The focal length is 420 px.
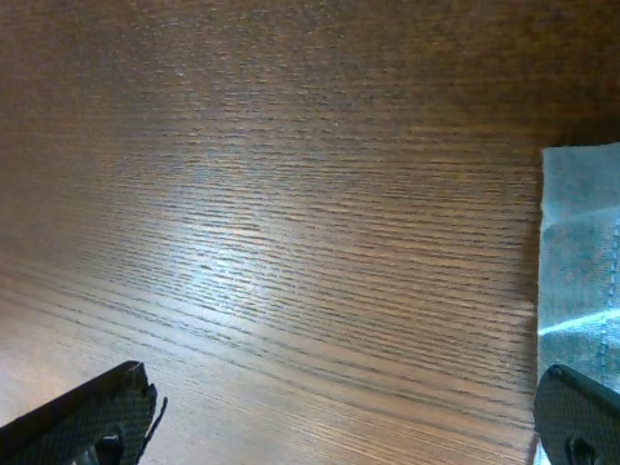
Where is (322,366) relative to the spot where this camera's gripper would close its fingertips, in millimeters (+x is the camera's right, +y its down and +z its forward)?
(-3, 15, 62)

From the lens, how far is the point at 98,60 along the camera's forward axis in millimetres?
143

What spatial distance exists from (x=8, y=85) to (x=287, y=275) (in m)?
0.137

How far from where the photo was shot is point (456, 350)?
0.406ft

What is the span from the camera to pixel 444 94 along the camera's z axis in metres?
0.094

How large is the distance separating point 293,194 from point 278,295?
41mm

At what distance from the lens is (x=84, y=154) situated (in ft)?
0.557

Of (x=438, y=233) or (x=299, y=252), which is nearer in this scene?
(x=438, y=233)

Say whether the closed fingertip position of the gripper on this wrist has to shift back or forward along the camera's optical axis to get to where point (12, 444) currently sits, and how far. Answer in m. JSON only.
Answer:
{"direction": "back", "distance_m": 0.033}

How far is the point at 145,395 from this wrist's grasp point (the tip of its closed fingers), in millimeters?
44

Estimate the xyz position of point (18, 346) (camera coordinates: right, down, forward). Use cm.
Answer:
(-19.8, 7.8, 30.2)

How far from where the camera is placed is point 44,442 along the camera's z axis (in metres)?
0.066

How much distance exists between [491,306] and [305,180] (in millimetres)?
63

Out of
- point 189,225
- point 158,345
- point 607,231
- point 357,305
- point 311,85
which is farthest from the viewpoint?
point 158,345

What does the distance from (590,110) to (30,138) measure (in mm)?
202

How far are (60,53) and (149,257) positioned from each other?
8.0cm

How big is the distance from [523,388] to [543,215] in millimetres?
56

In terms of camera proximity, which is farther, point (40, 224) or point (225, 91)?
point (40, 224)

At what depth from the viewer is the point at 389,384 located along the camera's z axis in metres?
0.144

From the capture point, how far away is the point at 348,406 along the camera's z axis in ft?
0.524

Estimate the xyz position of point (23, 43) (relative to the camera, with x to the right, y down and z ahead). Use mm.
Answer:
(-102, -68, 158)

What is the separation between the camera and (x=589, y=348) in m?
0.098

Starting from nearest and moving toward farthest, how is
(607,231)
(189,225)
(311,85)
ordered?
1. (607,231)
2. (311,85)
3. (189,225)

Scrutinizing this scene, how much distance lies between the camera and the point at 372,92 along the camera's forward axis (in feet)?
0.335

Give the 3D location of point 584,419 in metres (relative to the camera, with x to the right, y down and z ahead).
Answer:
(0.051, 0.035, 0.074)

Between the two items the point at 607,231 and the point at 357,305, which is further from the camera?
the point at 357,305

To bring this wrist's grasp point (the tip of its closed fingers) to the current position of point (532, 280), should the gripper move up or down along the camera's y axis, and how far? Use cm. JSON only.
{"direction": "up", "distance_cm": 2.2}
